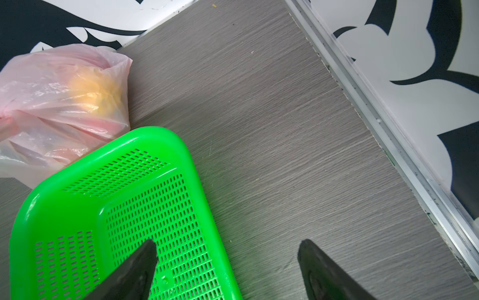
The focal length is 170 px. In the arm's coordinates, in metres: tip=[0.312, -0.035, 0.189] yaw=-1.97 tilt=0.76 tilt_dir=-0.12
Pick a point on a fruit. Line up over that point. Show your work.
Fruit: at (95, 91)
Going straight down, the gripper lands at: (262, 216)
Gap right in the picture ≈ -0.250 m
Gap up in the picture ≈ 0.180 m
Picture right, in the arm's axes = (cos(yaw), sin(yaw)) = (cos(-1.97), sin(-1.97)) = (-0.389, -0.921)
Picture up, in the arm's axes = (-sin(yaw), cos(yaw)) = (0.921, -0.389)
Move = gap right × picture right + gap up × picture up = -0.250 × (-0.389, -0.921) + 0.180 × (0.921, -0.389) = (0.263, 0.160) m
Target = tip + move = (0.312, -0.035) + (0.263, 0.160) = (0.575, 0.125) m
Distance to move = √(0.263² + 0.160²) = 0.308 m
Already lined up (within 0.02 m)? 0.308 ≥ 0.02, so no
